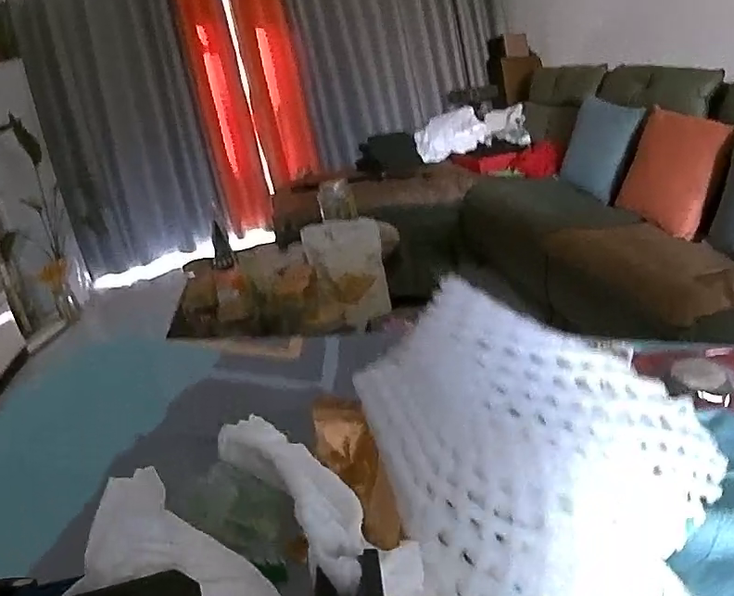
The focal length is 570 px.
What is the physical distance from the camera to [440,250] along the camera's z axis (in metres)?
2.442

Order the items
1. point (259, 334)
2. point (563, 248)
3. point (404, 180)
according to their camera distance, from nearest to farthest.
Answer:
point (259, 334) < point (563, 248) < point (404, 180)

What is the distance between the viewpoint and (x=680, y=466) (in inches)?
5.61

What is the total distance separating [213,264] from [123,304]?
1953 millimetres

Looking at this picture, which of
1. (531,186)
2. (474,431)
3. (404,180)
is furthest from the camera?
(404,180)

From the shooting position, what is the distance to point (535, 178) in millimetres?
2325

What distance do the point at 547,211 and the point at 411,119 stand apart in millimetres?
2093

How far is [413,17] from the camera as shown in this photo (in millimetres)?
3482

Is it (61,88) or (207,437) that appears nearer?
(207,437)

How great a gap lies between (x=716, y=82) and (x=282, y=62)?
2.636 metres

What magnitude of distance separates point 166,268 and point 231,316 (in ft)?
9.271

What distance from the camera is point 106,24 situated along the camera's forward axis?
3.207m

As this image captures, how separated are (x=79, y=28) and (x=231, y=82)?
114.1 cm

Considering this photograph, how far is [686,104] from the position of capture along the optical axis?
5.596ft

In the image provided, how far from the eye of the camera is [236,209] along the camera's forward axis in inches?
147.08

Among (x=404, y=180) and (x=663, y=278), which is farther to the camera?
(x=404, y=180)

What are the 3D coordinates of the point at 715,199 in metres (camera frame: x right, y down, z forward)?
(1.020, -0.351, 1.462)

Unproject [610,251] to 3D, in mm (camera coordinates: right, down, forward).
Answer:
(633, -147, 1409)

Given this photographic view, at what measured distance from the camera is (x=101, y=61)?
328.8 cm

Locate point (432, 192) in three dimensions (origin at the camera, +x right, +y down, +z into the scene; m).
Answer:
(0.278, -0.460, 2.420)

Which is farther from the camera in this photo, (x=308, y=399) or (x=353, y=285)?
(x=353, y=285)

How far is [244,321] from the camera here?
1.139m

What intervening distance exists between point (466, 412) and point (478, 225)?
2.128 meters
